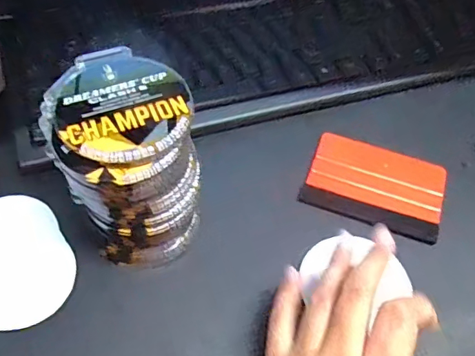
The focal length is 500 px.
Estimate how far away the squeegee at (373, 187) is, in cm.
38.3
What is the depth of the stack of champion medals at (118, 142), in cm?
32.1
